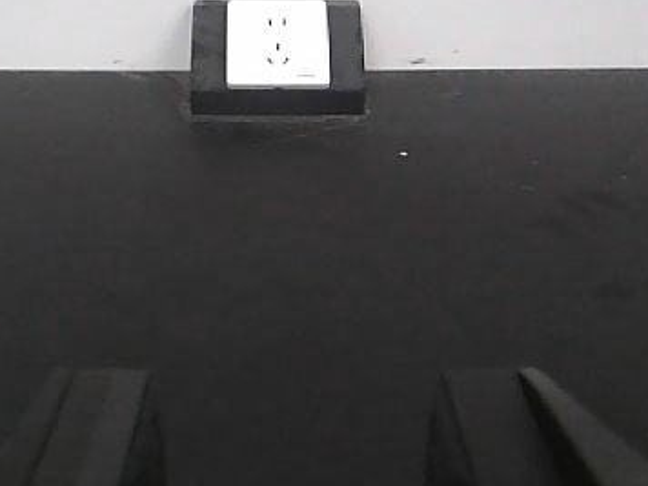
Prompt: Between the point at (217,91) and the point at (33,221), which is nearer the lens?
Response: The point at (33,221).

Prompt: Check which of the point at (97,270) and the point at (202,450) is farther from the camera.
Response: The point at (97,270).

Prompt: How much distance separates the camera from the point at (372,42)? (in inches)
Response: 31.7 inches.

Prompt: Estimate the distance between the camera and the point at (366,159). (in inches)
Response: 27.2 inches.

